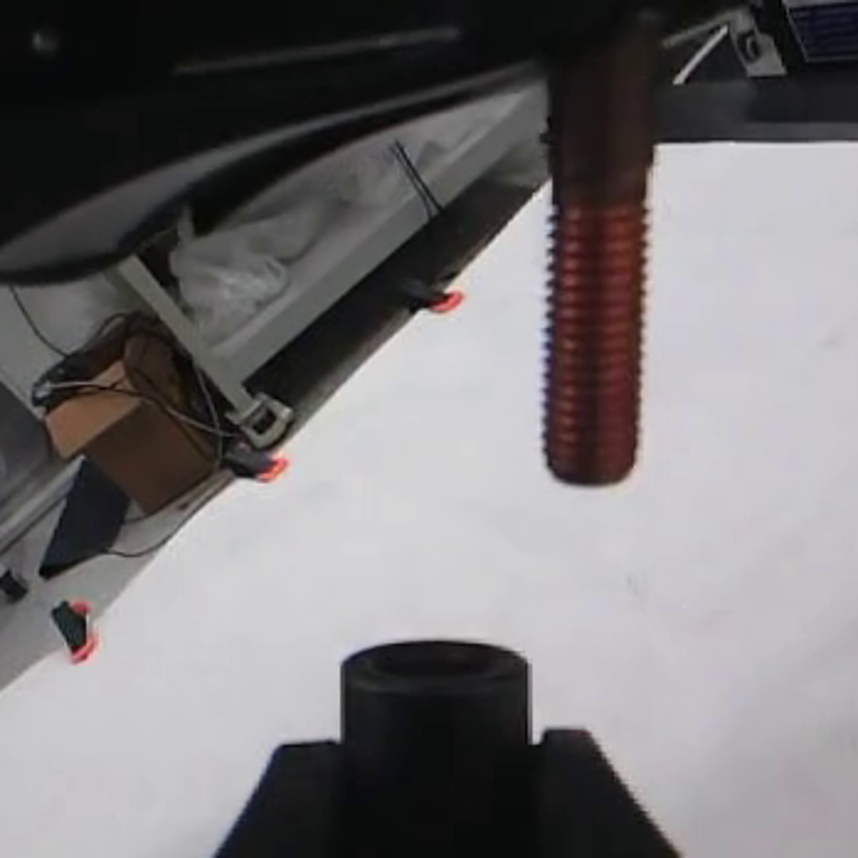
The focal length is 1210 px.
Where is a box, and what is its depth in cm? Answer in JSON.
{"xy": [114, 422], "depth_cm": 240.0}
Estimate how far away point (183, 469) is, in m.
2.507
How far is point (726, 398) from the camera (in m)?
0.564
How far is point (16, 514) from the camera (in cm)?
285.6
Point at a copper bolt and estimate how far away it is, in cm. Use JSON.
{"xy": [602, 87], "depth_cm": 10.8}
